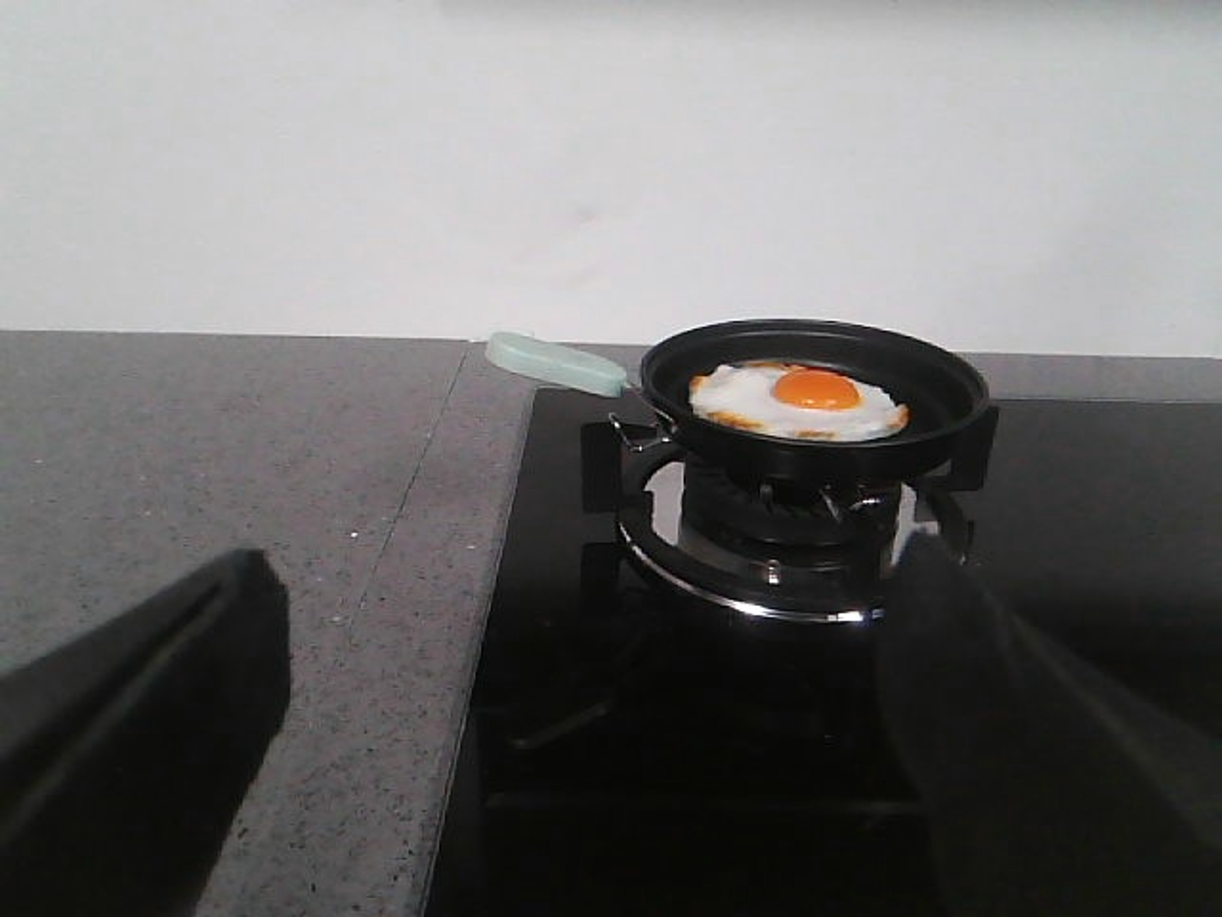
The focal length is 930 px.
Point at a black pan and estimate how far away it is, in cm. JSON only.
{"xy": [821, 459], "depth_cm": 38.8}
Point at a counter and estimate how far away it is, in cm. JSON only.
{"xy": [212, 461], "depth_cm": 55.5}
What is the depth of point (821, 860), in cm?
30.9
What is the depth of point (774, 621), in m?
0.420
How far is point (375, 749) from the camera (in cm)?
35.2
